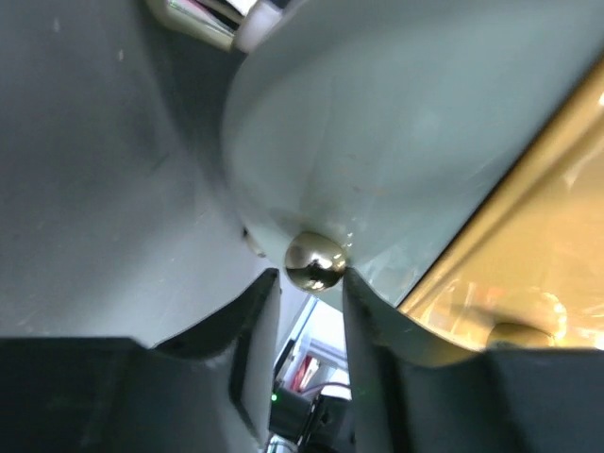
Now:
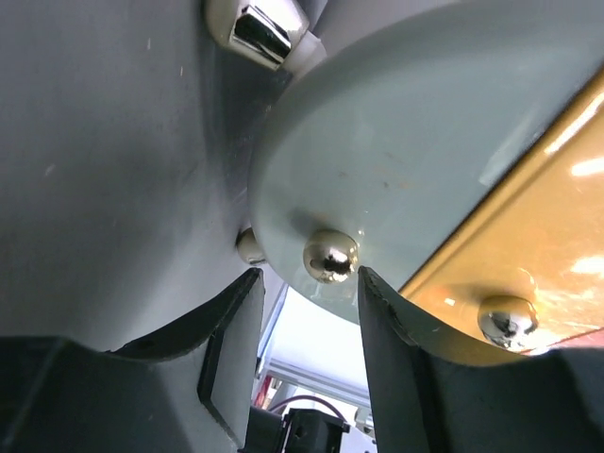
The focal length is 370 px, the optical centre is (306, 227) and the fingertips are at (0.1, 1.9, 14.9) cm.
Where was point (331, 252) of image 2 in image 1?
[313, 258]
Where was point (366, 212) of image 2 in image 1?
[346, 217]
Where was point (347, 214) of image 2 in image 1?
[328, 217]
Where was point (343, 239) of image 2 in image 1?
[326, 244]
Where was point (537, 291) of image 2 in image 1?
[558, 323]
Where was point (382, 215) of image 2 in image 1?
[364, 221]
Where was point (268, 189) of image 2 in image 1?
[242, 186]
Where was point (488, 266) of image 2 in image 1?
[496, 288]
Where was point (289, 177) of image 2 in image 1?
[258, 176]
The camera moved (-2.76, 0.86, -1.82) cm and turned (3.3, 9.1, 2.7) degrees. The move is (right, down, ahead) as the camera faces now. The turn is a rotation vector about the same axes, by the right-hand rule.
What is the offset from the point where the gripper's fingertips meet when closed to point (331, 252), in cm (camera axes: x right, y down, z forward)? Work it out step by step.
Match in image 1: (313, 258)
Lens distortion: small
Without the rotation = (313, 258) rotated by (-3.3, -9.1, -2.7) degrees = (256, 281)
Disparity in x = 256 - 331 = -75 px
Pixels from centre = 256 - 306 = -50 px
Depth = (focal length · move right - pixels from centre · move ahead) / disparity = (370 · (-2.76) - (-50) · (-1.82)) / (-75) = (-1021.2 - 91) / (-75) = -1112.2 / (-75) = 14.8 cm
Right of the camera = (x - centre x) · depth / focal length = (331 - 306) · 14.8 / 370 = 1.0 cm
Down from the camera = (y - centre y) · depth / focal length = (252 - 227) · 14.8 / 370 = 1.0 cm
Offset = (right, down, depth) - fingertips = (1.0, 1.0, 14.8) - (0.1, 1.9, 14.9) = (0.9, -0.9, -0.1) cm
Between the fingers? maybe
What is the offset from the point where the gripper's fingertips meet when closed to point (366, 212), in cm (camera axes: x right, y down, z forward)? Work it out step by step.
Match in image 1: (346, 217)
Lens distortion: small
Without the rotation = (346, 217) rotated by (-3.3, -9.1, -2.7) degrees = (287, 238)
Disparity in x = 287 - 366 = -79 px
Pixels from centre = 287 - 306 = -19 px
Depth = (focal length · move right - pixels from centre · move ahead) / disparity = (370 · (-2.76) - (-19) · (-1.82)) / (-79) = (-1021.2 - 34.58) / (-79) = -1055.78 / (-79) = 13.4 cm
Right of the camera = (x - centre x) · depth / focal length = (366 - 306) · 13.4 / 370 = 2.2 cm
Down from the camera = (y - centre y) · depth / focal length = (212 - 227) · 13.4 / 370 = -0.5 cm
Offset = (right, down, depth) - fingertips = (2.2, -0.5, 13.4) - (0.1, 1.9, 14.9) = (2.1, -2.4, -1.5) cm
Between the fingers? no
